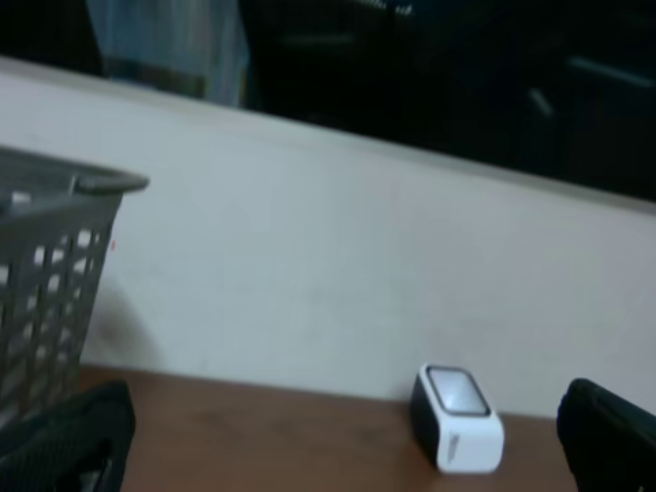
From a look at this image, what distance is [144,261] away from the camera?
593mm

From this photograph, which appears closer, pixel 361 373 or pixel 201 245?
pixel 201 245

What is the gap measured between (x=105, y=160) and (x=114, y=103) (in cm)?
7.1

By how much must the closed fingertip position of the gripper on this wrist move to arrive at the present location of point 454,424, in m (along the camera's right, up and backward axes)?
(0.145, -0.174, -0.415)

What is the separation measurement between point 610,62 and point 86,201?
2.271 ft

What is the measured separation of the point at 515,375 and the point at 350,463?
1.103ft

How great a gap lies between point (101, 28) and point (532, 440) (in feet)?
2.610

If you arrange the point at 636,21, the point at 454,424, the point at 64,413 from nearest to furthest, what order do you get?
the point at 64,413, the point at 454,424, the point at 636,21

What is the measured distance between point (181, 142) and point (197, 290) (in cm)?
19.5

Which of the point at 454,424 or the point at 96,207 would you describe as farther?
the point at 454,424

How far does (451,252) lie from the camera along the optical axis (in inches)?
25.19

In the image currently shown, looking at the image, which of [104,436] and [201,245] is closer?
[104,436]

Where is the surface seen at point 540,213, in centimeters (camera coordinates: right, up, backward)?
(31.6, 4.8, -64.5)

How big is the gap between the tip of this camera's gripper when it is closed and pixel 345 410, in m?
0.552

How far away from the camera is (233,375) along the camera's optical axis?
63.6 cm

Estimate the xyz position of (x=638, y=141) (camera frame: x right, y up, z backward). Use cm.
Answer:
(46.8, 15.7, -64.4)

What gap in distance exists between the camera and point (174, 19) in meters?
0.555

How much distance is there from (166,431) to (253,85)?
0.429 m

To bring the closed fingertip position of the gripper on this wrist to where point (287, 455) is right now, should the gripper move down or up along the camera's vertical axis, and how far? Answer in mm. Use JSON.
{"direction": "down", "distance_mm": 199}

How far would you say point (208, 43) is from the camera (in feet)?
1.850

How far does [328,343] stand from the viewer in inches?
25.31

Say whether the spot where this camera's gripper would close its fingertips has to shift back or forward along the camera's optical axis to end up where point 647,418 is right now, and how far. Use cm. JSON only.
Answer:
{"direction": "back", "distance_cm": 2.5}

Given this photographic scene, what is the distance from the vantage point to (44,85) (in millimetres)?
544

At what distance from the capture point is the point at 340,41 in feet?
1.898

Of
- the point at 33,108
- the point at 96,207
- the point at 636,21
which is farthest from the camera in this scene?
the point at 636,21

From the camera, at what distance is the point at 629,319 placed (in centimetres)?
69.7

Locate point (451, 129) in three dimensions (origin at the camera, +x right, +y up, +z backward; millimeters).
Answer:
(173, 163, -613)
